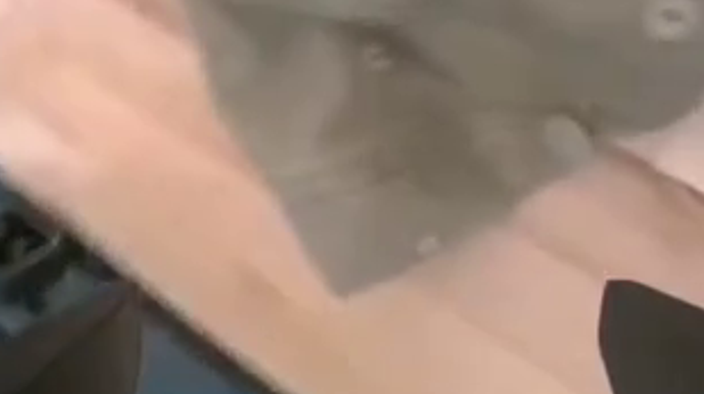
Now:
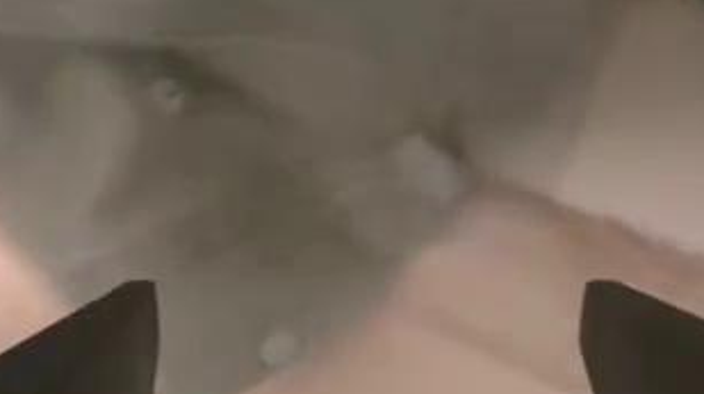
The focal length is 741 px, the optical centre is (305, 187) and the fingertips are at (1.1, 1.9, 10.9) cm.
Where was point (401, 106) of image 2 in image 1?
[558, 96]
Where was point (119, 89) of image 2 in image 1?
[340, 50]
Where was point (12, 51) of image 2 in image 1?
[271, 17]
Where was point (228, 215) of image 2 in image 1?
[407, 151]
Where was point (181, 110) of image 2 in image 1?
[383, 69]
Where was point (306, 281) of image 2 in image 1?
[454, 202]
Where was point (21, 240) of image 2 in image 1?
[252, 155]
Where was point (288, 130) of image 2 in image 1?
[461, 92]
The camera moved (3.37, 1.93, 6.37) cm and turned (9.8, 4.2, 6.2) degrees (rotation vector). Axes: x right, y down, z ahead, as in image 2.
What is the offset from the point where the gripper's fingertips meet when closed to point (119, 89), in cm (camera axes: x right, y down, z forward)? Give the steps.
In image 1: (340, 50)
Lens distortion: small
With the camera's turn undone = (340, 50) rotated by (-9.8, -4.2, -6.2) degrees = (278, 178)
Parallax in x = 278 - 119 = 159 px
Pixels from centre = 278 - 305 = -27 px
Depth = (focal length * move right - pixels from centre * move ahead) / parallax = (741 * 3.37 - (-27) * 6.37) / 159 = (2497.17 - (-171.99)) / 159 = 2669.16 / 159 = 16.8 cm
Right of the camera = (x - centre x) * depth / focal length = (119 - 305) * 16.8 / 741 = -4.2 cm
Down from the camera = (y - centre y) * depth / focal length = (89 - 187) * 16.8 / 741 = -2.2 cm
Offset = (right, down, depth) - fingertips = (-4.2, -2.2, 16.8) - (1.1, 1.9, 10.9) = (-5.3, -4.1, 5.9) cm
If I closed now, would that point be between the fingertips? no
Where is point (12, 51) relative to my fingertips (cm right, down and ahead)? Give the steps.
In image 1: (271, 17)
Lens distortion: small
With the camera's turn undone = (271, 17) rotated by (-9.8, -4.2, -6.2) degrees = (207, 153)
Parallax in x = 207 - 12 = 195 px
Pixels from centre = 207 - 305 = -98 px
Depth = (focal length * move right - pixels from centre * move ahead) / parallax = (741 * 3.37 - (-98) * 6.37) / 195 = (2497.17 - (-624.26)) / 195 = 3121.43 / 195 = 16.0 cm
Right of the camera = (x - centre x) * depth / focal length = (12 - 305) * 16.0 / 741 = -6.3 cm
Down from the camera = (y - centre y) * depth / focal length = (51 - 187) * 16.0 / 741 = -2.9 cm
Offset = (right, down, depth) - fingertips = (-6.3, -2.9, 16.0) - (1.1, 1.9, 10.9) = (-7.4, -4.8, 5.1) cm
If I closed now, would that point be between the fingertips? no
